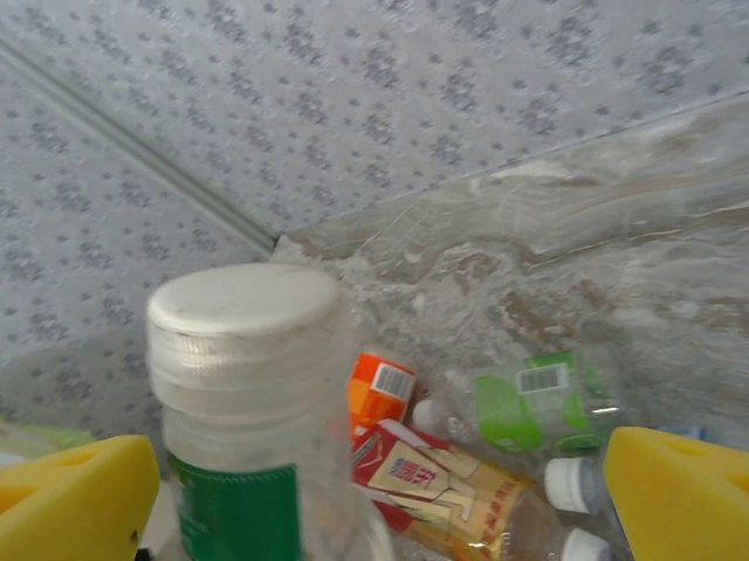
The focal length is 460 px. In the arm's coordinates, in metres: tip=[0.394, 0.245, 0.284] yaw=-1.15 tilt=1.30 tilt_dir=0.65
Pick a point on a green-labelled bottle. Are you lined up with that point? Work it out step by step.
Green-labelled bottle: at (533, 403)
Going straight down, the gripper lands: below the picture
Gap right in the picture ~ -0.034 m
Gap up in the picture ~ 0.110 m
Picture right, in the arm's axes = (cos(yaw), sin(yaw)) = (cos(-1.15), sin(-1.15)) = (0.408, -0.913)
Picture up, in the arm's axes = (-sin(yaw), cos(yaw)) = (0.913, 0.408)
Move = gap right * picture right + gap up * picture up = -0.034 * (0.408, -0.913) + 0.110 * (0.913, 0.408) = (0.087, 0.076) m
Goal = tip + move = (0.394, 0.245) + (0.087, 0.076) = (0.481, 0.321) m
Length of the move = sqrt(0.087**2 + 0.076**2) = 0.116 m
Lined up (within 0.02 m)? 0.116 >= 0.02, so no
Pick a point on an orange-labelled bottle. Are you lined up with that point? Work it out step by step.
Orange-labelled bottle: at (380, 392)
Going straight down, the gripper lands: below the picture
Gap right in the picture ~ -0.162 m
Gap up in the picture ~ 0.169 m
Picture right, in the arm's axes = (cos(yaw), sin(yaw)) = (cos(-1.15), sin(-1.15)) = (0.408, -0.913)
Picture up, in the arm's axes = (-sin(yaw), cos(yaw)) = (0.913, 0.408)
Move = gap right * picture right + gap up * picture up = -0.162 * (0.408, -0.913) + 0.169 * (0.913, 0.408) = (0.088, 0.217) m
Goal = tip + move = (0.394, 0.245) + (0.088, 0.217) = (0.482, 0.462) m
Length of the move = sqrt(0.088**2 + 0.217**2) = 0.234 m
Lined up (within 0.02 m)? 0.234 >= 0.02, so no
